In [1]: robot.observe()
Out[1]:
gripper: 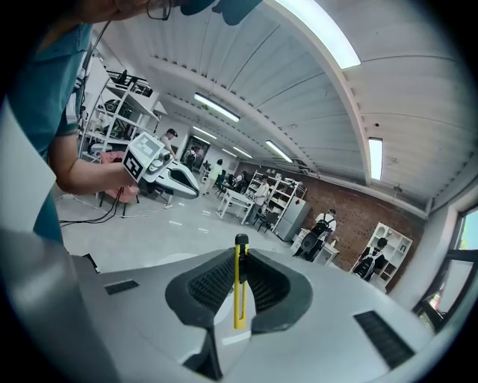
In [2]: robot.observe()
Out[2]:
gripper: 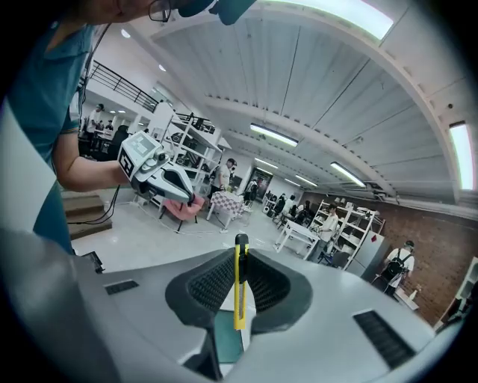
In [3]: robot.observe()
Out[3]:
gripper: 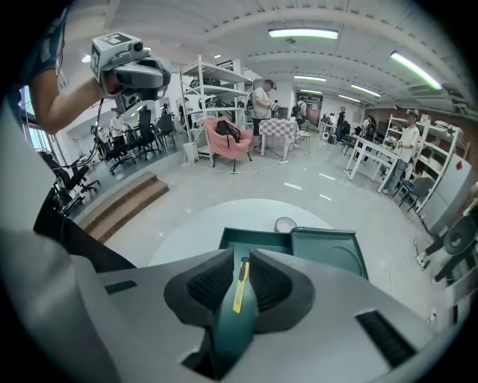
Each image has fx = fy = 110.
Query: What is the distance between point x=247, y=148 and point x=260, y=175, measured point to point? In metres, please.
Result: It comes to 0.6 m.
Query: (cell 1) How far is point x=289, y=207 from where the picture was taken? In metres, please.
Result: Approximately 4.2 m.
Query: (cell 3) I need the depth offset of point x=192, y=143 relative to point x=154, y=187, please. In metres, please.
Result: Something like 0.8 m.
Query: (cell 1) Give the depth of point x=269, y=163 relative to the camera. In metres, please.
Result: Point x=269, y=163 sits about 6.1 m away.
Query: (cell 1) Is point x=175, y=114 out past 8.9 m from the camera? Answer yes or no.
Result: No.
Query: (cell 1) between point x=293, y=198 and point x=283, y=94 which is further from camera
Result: Point x=293, y=198, by depth.
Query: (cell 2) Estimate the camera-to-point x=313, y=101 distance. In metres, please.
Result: The camera is 1.5 m from point x=313, y=101.
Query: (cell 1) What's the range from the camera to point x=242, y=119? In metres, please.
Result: It's about 3.5 m away.
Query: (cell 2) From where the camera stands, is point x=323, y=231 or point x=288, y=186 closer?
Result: Point x=323, y=231, by the look of it.
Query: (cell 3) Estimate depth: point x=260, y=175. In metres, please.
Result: About 2.0 m from the camera.
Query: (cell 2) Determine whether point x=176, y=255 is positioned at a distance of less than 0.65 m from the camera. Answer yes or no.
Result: No.
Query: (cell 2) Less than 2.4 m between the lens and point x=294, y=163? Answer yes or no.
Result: No.
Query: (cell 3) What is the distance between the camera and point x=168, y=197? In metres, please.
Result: Somewhere near 1.6 m.
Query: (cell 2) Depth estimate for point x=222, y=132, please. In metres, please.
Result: The camera is 4.6 m from point x=222, y=132.
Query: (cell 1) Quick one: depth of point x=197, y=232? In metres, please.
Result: Its depth is about 2.3 m.
